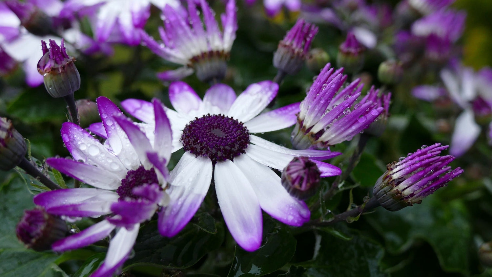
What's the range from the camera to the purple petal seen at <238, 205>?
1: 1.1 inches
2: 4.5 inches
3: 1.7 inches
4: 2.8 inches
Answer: 2
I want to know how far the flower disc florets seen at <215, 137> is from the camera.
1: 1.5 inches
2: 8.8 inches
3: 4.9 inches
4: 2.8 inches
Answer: 3
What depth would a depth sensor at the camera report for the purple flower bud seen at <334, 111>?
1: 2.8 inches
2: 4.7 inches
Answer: 2
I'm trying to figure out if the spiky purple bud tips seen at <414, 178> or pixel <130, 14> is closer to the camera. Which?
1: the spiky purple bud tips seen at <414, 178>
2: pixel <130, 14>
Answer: 1
